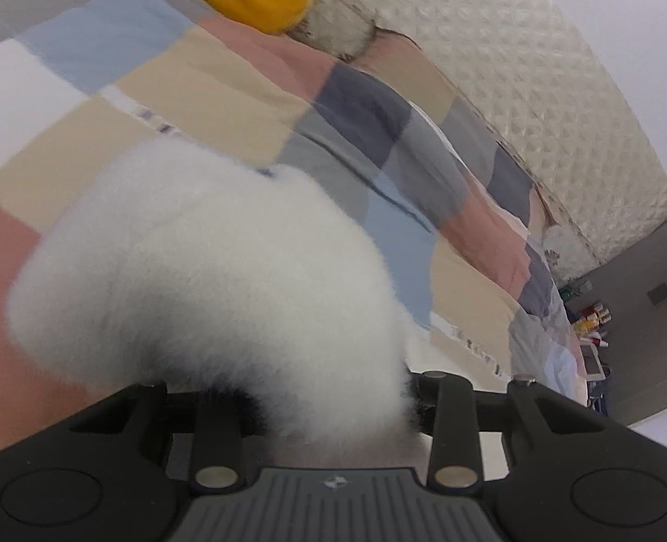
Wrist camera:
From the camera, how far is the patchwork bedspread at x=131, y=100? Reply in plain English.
Close to 442 mm.
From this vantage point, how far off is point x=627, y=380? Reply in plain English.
Depth: 1210 mm.
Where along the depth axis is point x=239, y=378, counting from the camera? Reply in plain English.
Roughly 96 mm.
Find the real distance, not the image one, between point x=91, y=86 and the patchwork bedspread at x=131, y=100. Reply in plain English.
It's about 59 mm.
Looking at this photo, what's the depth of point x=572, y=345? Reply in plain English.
Roughly 945 mm from the viewpoint.
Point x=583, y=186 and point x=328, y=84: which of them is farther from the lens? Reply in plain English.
The more distant is point x=583, y=186.
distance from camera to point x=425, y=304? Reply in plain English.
About 646 mm.
